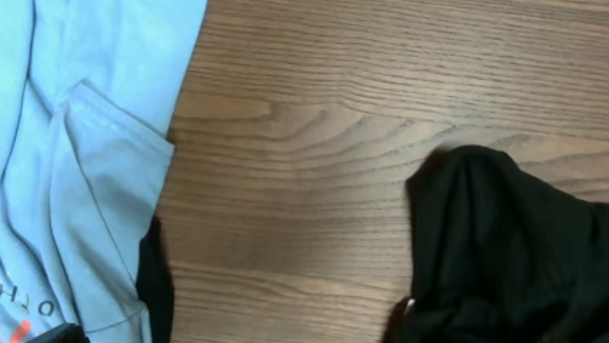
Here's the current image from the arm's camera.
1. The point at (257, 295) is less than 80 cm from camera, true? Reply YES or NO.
YES.
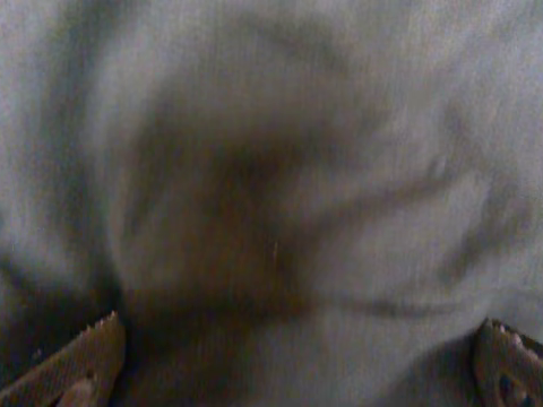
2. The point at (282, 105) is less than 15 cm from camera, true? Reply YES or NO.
YES.
